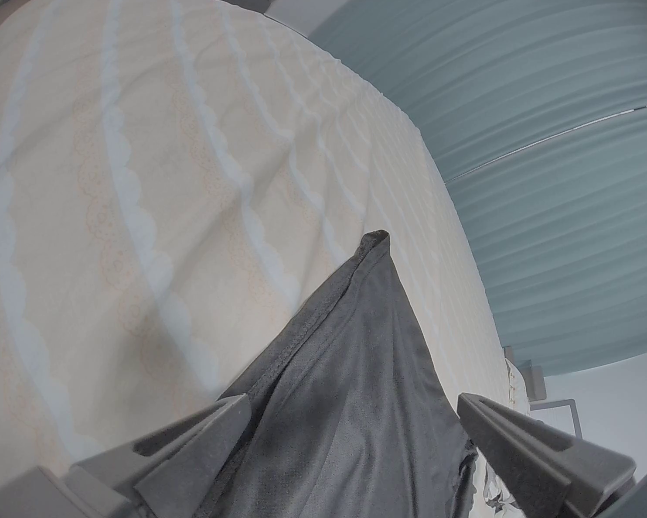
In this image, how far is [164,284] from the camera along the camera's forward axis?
0.364ft

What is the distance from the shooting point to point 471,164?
1.19 meters

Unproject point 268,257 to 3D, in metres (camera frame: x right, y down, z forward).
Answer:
(-0.040, -0.001, 0.166)

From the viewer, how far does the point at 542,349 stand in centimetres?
113.0

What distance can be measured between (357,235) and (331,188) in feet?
0.20

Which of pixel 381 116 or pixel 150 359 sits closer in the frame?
pixel 150 359

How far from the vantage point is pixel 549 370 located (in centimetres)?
110.3

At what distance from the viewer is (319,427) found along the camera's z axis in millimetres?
133

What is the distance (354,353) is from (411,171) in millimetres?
548

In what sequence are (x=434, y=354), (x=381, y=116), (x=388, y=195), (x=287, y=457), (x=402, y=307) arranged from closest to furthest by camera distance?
1. (x=287, y=457)
2. (x=402, y=307)
3. (x=434, y=354)
4. (x=388, y=195)
5. (x=381, y=116)

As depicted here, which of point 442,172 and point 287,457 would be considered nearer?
point 287,457

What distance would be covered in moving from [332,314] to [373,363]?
6.6 centimetres

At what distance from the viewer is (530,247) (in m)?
1.08

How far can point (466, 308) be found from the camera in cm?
56.2

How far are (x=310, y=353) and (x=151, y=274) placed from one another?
0.370 feet

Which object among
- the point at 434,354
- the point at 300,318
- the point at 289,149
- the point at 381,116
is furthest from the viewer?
the point at 381,116

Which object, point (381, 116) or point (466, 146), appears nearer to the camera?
point (381, 116)

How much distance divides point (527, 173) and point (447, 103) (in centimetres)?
65.5

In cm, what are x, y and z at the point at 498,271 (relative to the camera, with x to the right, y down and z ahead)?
(116.4, 5.2, 124.4)

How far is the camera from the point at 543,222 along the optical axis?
3.288 ft

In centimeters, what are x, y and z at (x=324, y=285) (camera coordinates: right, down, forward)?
(0.0, 2.2, 19.1)

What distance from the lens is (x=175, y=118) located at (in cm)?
14.6

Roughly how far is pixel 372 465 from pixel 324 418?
0.261 ft
